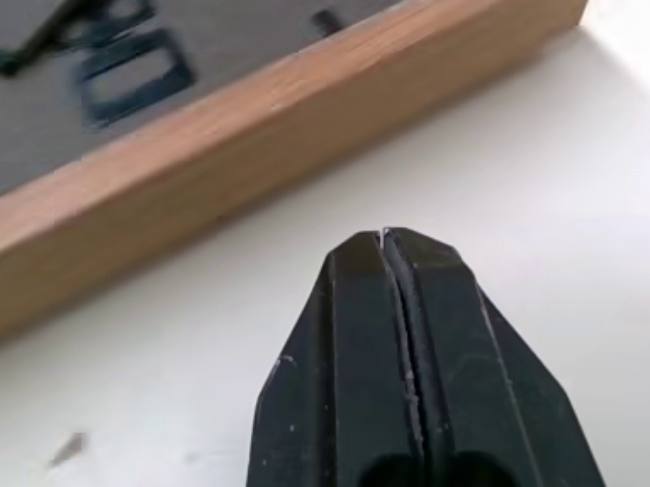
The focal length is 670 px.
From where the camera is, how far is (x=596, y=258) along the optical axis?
11.9 centimetres

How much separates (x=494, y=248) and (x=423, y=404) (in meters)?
0.062

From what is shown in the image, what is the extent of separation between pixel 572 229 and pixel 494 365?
0.062m

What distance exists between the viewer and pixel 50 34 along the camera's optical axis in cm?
12.5

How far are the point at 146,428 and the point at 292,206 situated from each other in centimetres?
4.6

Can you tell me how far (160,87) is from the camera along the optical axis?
11.8 centimetres

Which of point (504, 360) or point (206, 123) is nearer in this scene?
point (504, 360)

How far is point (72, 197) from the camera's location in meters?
0.106

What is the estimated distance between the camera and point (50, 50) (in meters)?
0.124

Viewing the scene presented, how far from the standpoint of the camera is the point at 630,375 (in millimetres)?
109

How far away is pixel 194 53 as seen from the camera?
121 millimetres

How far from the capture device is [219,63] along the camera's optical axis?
0.120 m

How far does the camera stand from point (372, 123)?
127mm

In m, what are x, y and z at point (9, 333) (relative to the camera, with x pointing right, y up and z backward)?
(-0.055, -0.016, -0.117)

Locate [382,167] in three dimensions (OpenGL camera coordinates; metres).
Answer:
(0.011, 0.015, -0.128)

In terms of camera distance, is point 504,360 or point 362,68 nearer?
point 504,360

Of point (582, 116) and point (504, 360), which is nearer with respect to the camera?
point (504, 360)

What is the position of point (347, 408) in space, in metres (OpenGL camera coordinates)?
(0.002, -0.015, -0.063)

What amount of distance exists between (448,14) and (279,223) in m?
0.049

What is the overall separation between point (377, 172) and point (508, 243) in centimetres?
2.7

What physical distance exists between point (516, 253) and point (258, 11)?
0.066 meters
